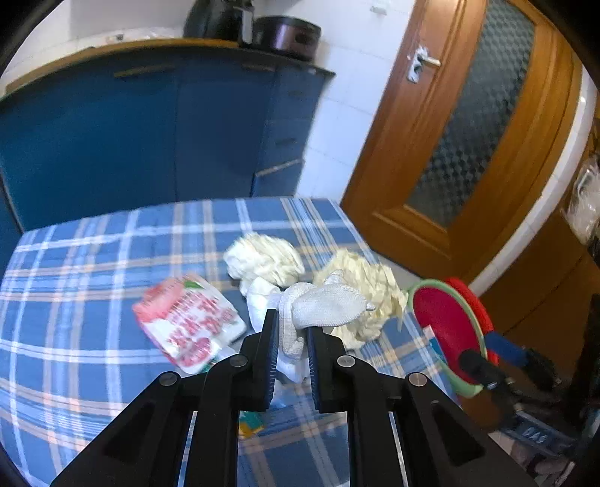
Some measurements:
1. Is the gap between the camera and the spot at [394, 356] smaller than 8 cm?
No
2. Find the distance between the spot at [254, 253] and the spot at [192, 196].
61 cm
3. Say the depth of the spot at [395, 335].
23 cm
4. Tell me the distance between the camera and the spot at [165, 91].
38 cm
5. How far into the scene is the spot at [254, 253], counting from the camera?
20 cm
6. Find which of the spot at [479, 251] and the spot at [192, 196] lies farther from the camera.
The spot at [479, 251]
